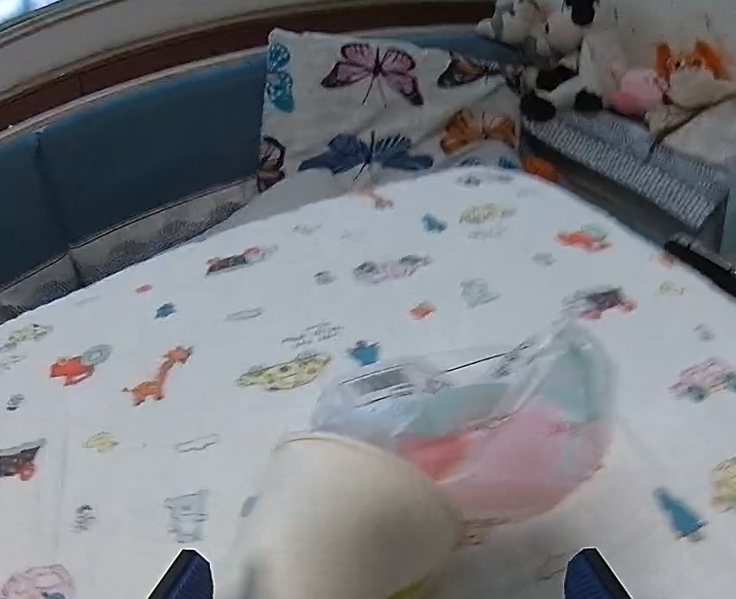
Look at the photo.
Where in the image can you see a white paper cup? (Use "None" if it's out of view.) Answer: (330,570)
